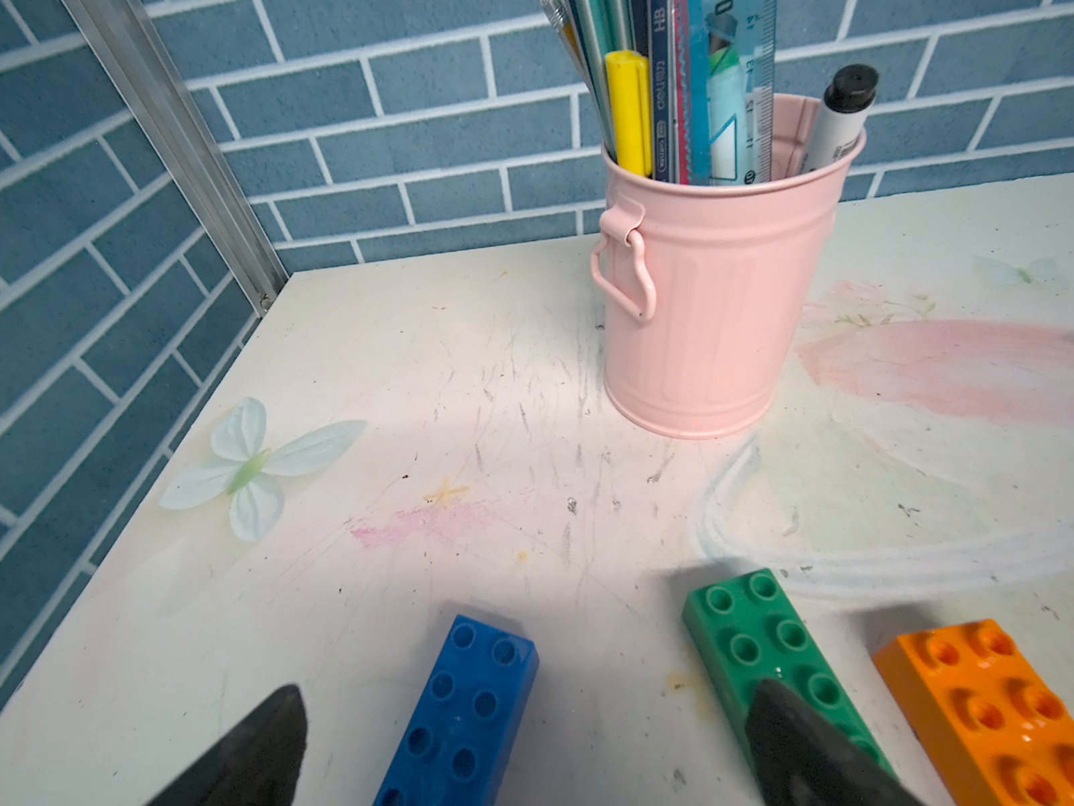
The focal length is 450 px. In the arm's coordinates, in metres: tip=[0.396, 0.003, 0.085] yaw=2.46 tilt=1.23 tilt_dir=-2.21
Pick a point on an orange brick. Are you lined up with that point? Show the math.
Orange brick: at (1005, 743)
Spot straight below the gripper: (555, 765)
Offset right in the image ~ 0.129 m
Offset up in the image ~ -0.001 m
Image right, in the arm's axes = (cos(yaw), sin(yaw)) = (cos(2.46), sin(2.46)) = (-0.777, 0.630)
Image up, in the arm's axes = (-sin(yaw), cos(yaw)) = (-0.630, -0.777)
Move = offset right * image right + offset up * image up = 0.129 * (-0.777, 0.630) + (-0.001) * (-0.630, -0.777) = (-0.100, 0.082) m
Target = tip + move = (0.396, 0.003) + (-0.100, 0.082) = (0.296, 0.085) m
Distance to move = sqrt((-0.100)**2 + 0.082**2) = 0.129 m
Lined up (within 0.02 m)? 0.129 >= 0.02, so no
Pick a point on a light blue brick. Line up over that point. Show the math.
Light blue brick: at (454, 197)
Spot straight below the gripper: (555, 765)
Offset right in the image ~ -0.073 m
Offset up in the image ~ 0.400 m
Image right, in the arm's axes = (cos(yaw), sin(yaw)) = (cos(2.46), sin(2.46)) = (-0.777, 0.630)
Image up, in the arm's axes = (-sin(yaw), cos(yaw)) = (-0.630, -0.777)
Move = offset right * image right + offset up * image up = -0.073 * (-0.777, 0.630) + 0.400 * (-0.630, -0.777) = (-0.195, -0.357) m
Target = tip + move = (0.396, 0.003) + (-0.195, -0.357) = (0.201, -0.354) m
Distance to move = sqrt((-0.195)**2 + (-0.357)**2) = 0.407 m
Lined up to begin with (within 0.02 m)? 0.407 >= 0.02, so no
